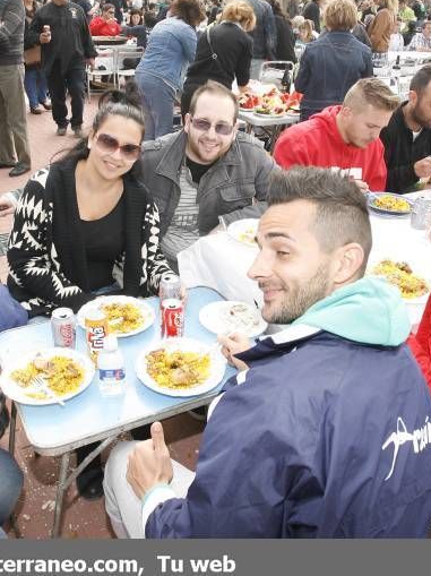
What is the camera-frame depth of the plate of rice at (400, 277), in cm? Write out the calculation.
Opposite edges: (380, 261), (425, 295)
Actual size across the view ≈ 26.6 cm
Size in pixels = sqrt((425 - 380)^2 + (295 - 261)^2) = 56 px
Focal length ≈ 550 px
Distance = focal length * actual size / size in pixels = 550 * 26.6 / 56 = 261.2 cm
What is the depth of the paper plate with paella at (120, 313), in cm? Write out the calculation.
Opposite edges: (82, 307), (153, 323)
Actual size across the view ≈ 31.5 cm
Size in pixels = sqrt((153 - 82)^2 + (323 - 307)^2) = 73 px
Distance = focal length * actual size / size in pixels = 550 * 31.5 / 73 = 237.3 cm
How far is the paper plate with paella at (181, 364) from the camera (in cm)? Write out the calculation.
Opposite edges: (136, 367), (226, 367)
Actual size across the view ≈ 33.5 cm
Size in pixels = 226 - 136 = 90 px
Distance = focal length * actual size / size in pixels = 550 * 33.5 / 90 = 204.7 cm
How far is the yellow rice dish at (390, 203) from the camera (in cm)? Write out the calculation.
Opposite edges: (368, 201), (411, 205)
Actual size across the view ≈ 26.3 cm
Size in pixels = sqrt((411 - 368)^2 + (205 - 201)^2) = 43 px
Distance = focal length * actual size / size in pixels = 550 * 26.3 / 43 = 336.4 cm
